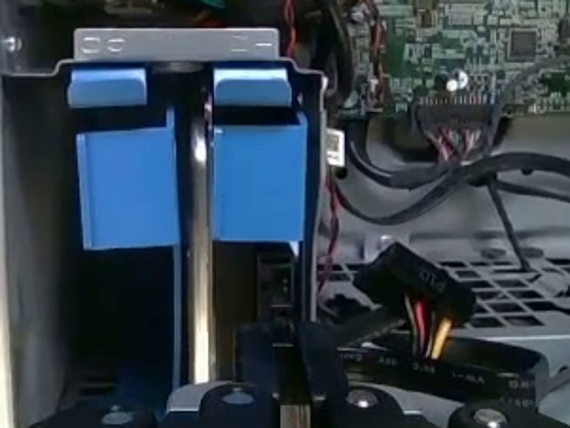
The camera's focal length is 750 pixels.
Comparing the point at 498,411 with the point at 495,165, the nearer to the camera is the point at 498,411.
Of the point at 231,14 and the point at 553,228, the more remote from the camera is the point at 553,228.
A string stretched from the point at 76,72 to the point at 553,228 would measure 0.245 meters.
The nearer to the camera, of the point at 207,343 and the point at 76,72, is the point at 76,72.
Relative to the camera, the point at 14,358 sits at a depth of 0.160 meters.
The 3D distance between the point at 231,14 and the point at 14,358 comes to 0.128 meters.
